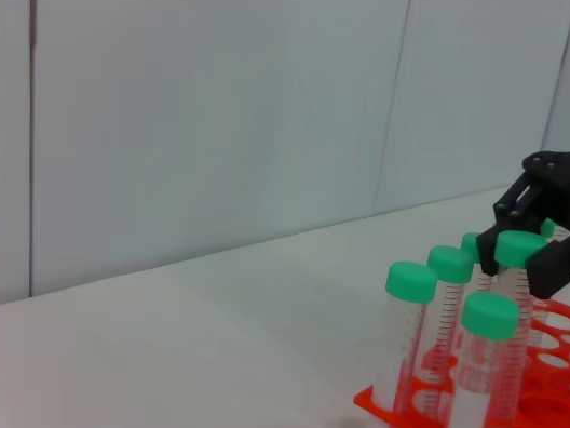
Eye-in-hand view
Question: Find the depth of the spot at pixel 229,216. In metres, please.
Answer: I'd estimate 0.59 metres.

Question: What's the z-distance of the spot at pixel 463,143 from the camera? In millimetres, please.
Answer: I'd say 814 millimetres.

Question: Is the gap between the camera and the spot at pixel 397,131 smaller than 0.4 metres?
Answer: nope

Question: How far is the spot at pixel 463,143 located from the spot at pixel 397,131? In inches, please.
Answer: It comes to 5 inches.

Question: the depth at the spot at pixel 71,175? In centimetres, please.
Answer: About 47 centimetres.

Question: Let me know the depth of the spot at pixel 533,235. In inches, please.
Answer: Approximately 13 inches.

